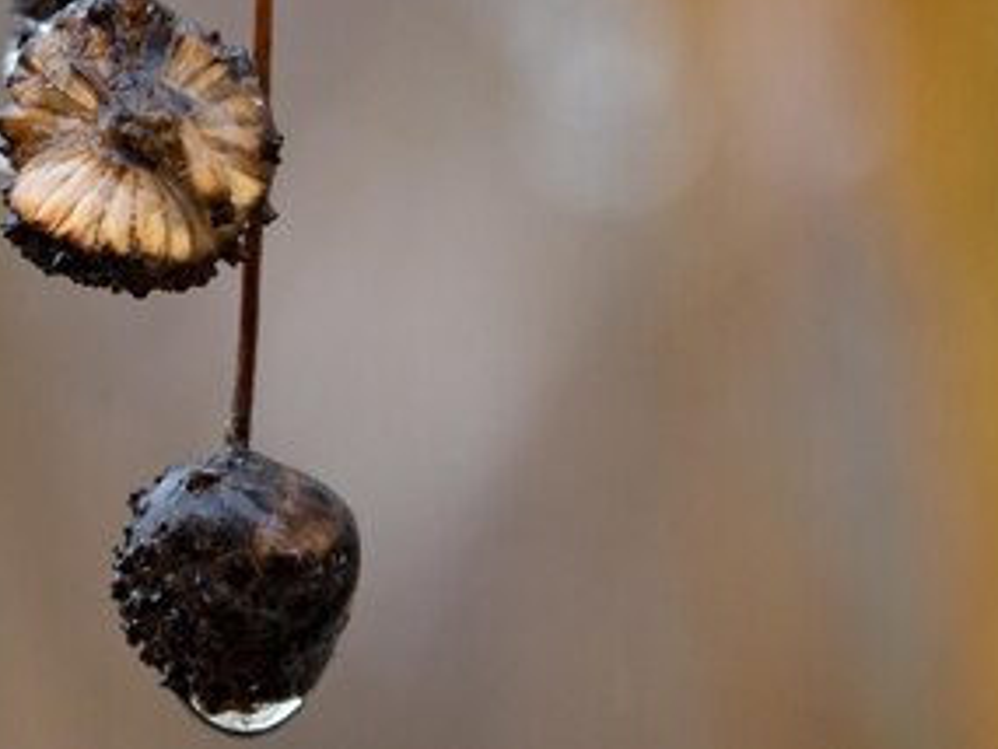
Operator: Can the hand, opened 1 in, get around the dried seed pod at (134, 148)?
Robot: Yes.
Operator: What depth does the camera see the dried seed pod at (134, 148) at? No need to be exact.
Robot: 20 cm.
